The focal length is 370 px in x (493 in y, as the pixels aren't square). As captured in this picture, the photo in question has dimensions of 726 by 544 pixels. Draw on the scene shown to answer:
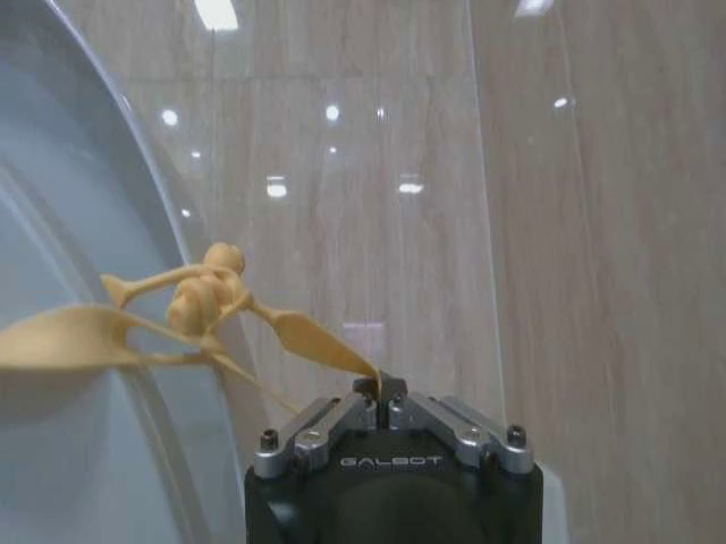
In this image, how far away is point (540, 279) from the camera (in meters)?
0.501

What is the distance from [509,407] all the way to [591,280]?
0.719 ft

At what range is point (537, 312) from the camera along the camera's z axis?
1.686 feet

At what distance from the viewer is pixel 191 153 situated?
2.036 ft

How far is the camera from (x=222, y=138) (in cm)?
62.7

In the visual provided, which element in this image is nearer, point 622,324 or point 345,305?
point 622,324

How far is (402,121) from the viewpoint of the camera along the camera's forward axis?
63.6cm

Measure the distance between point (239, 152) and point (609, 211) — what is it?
21.13 inches

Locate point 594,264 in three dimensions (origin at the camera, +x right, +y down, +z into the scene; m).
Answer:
(0.244, -0.009, 0.390)

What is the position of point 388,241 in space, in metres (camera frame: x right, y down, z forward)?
(0.035, -0.041, 0.590)

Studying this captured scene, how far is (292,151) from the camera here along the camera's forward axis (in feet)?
2.045

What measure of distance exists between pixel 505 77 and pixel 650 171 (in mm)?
308

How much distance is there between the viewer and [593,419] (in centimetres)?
40.2

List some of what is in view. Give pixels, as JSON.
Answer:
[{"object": "ribbon", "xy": [202, 300]}, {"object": "lid", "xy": [62, 237]}]

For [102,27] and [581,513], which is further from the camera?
[102,27]

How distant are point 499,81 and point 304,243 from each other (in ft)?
1.221

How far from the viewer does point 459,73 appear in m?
0.655

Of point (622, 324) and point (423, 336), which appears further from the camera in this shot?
point (423, 336)
